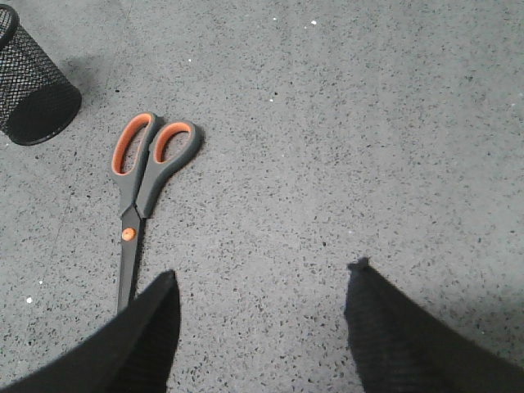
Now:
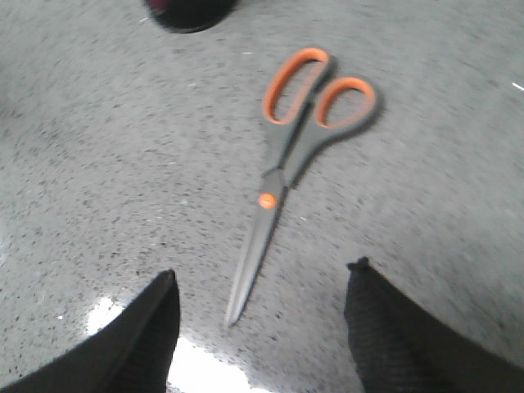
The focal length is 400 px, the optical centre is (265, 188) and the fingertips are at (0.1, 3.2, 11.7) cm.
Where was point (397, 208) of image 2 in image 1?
[230, 198]
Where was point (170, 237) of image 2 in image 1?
[53, 300]
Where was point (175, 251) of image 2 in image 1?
[60, 310]
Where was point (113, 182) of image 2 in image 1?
out of view
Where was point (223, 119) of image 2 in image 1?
[83, 191]
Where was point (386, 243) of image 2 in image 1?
[228, 226]
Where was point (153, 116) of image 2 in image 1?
[24, 212]
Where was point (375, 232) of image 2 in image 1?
[219, 221]
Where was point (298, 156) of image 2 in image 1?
[147, 190]
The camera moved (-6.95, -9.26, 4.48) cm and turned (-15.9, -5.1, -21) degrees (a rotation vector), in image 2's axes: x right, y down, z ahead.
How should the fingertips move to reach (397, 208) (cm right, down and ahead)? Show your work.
In image 1: (230, 198)
Lens distortion: small
With the camera's turn undone = (230, 198) rotated by (15.9, 5.1, 21) degrees = (284, 80)
Shift in y = 80 − 208 = -128 px
Pixels from centre = 80 − 188 = -108 px
Depth = (focal length × move down − pixels from centre × move ahead) / shift = (400 × (-9.26) − (-108) × 4.48) / (-128) = (-3704 − (-483.84)) / (-128) = -3220.16 / (-128) = 25.2 cm
Right of the camera = (x − centre x) × depth / focal length = (397 − 265) × 25.2 / 400 = 8.3 cm
Down from the camera = (y − centre y) × depth / focal length = (208 − 188) × 25.2 / 400 = 1.3 cm
From the fingertips = (right, down, depth) − fingertips = (8.3, 1.3, 25.2) − (0.1, 3.2, 11.7) = (8.2, -1.9, 13.5) cm
Between the fingers? no
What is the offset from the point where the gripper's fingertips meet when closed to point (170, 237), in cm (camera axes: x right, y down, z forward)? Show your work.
In image 1: (53, 300)
Lens distortion: small
With the camera's turn undone = (53, 300) rotated by (15.9, 5.1, 21) degrees = (94, 114)
Shift in y = 114 − 237 = -123 px
Pixels from centre = 114 − 188 = -74 px
Depth = (focal length × move down − pixels from centre × move ahead) / shift = (400 × (-9.26) − (-74) × 4.48) / (-123) = (-3704 − (-331.52)) / (-123) = -3372.48 / (-123) = 27.4 cm
Right of the camera = (x − centre x) × depth / focal length = (170 − 265) × 27.4 / 400 = -6.5 cm
Down from the camera = (y − centre y) × depth / focal length = (237 − 188) × 27.4 / 400 = 3.4 cm
From the fingertips = (right, down, depth) − fingertips = (-6.5, 3.4, 27.4) − (0.1, 3.2, 11.7) = (-6.6, 0.2, 15.7) cm
Between the fingers? no
